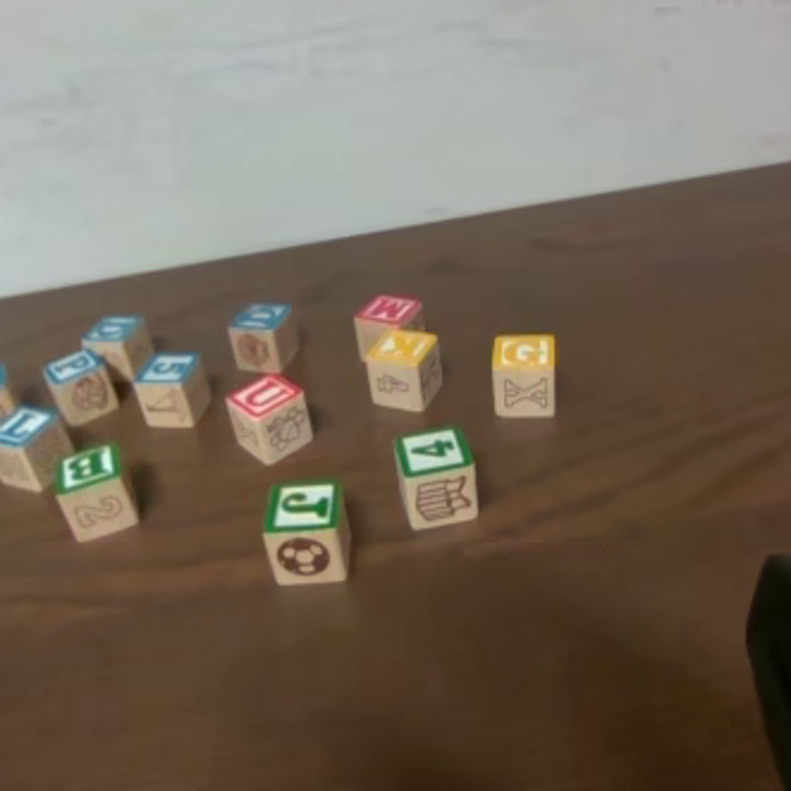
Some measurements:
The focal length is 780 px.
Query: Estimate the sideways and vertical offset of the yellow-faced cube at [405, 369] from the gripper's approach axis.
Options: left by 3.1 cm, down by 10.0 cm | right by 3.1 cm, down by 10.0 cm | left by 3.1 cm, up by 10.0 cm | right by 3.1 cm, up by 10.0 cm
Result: right by 3.1 cm, down by 10.0 cm
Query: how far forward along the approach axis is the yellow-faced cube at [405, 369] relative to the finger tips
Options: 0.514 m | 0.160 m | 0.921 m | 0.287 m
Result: 0.287 m
